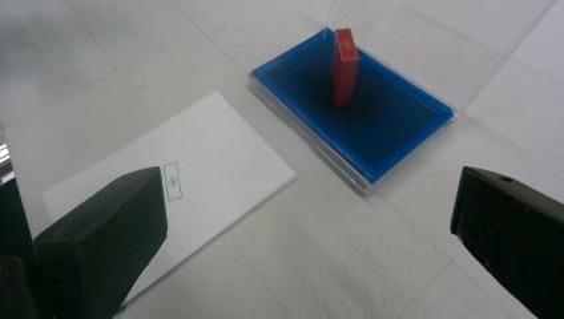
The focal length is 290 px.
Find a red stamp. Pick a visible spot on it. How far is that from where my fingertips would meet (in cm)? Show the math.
Where the fingertips would meet: pixel (304, 176), depth ≈ 11.2 cm
Red stamp: pixel (345, 64), depth ≈ 17.7 cm
Ahead = object depth − fingertip depth = 17.7 − 11.2 = 6.5 cm
Right of the fingertips ≈ 3.0 cm
Down from the fingertips ≈ -6.5 cm
Total distance = √(ahead² + right² + down²) = √(6.5² + 3.0² + (-6.5)²) = 9.7 cm
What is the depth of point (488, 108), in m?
0.219
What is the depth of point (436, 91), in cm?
23.1
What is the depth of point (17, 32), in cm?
32.3
